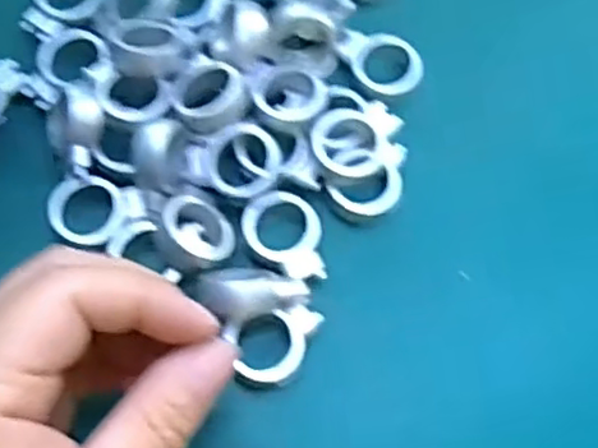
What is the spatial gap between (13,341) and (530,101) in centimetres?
23.2

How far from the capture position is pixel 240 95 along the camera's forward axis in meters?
0.296

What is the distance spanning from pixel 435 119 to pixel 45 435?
0.195m

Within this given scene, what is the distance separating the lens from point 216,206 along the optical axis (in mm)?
292

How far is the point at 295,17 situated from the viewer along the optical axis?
0.304 m

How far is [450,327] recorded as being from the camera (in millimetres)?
293

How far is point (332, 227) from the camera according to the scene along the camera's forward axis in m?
0.299

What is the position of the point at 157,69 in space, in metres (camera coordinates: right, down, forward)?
(-0.051, -0.055, 0.296)

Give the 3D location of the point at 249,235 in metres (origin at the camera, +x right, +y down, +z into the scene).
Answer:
(-0.017, 0.004, 0.286)

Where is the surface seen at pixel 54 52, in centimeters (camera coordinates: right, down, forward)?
(-9.1, -6.4, 30.9)

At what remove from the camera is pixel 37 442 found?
0.194 m

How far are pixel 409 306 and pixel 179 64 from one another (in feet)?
0.394

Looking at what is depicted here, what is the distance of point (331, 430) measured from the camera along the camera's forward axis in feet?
0.909

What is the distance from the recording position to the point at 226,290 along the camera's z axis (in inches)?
10.66

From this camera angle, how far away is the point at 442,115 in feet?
1.078
